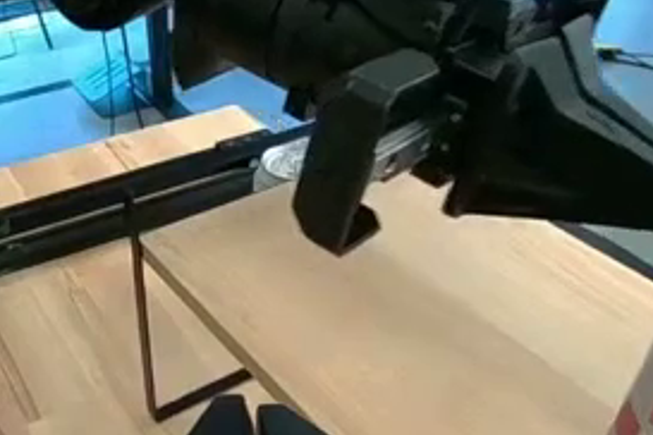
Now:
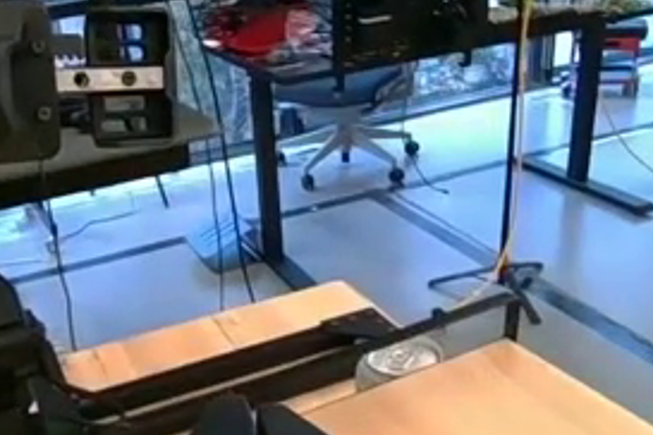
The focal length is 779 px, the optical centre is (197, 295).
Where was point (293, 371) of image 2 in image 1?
[192, 190]
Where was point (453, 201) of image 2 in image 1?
hidden
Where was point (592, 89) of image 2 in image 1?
out of view
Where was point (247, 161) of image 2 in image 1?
hidden
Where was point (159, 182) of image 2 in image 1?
[41, 22]
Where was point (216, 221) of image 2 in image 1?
[103, 63]
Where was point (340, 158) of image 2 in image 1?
out of view
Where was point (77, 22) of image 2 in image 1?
out of view
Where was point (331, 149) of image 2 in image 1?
out of view
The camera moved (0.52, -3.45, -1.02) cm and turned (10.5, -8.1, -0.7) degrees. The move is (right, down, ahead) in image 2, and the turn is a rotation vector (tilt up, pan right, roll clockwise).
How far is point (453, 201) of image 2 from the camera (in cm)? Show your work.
Same point in image 1: hidden, so can't triangulate
Estimated depth ≈ 315.4 cm
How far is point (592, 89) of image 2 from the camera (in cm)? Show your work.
Same point in image 1: out of view, so can't triangulate
Estimated depth ≈ 298.1 cm
